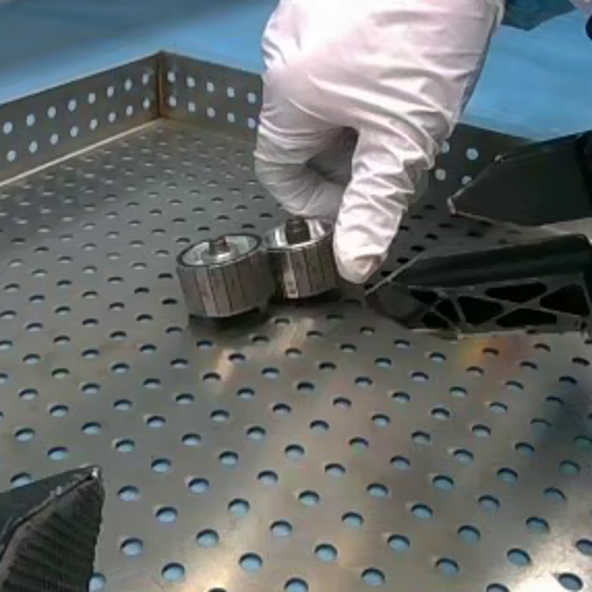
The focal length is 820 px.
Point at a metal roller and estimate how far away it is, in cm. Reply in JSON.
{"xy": [222, 274], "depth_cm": 30.1}
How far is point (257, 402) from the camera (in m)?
0.272
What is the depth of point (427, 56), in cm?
27.9
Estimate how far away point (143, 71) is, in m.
0.460
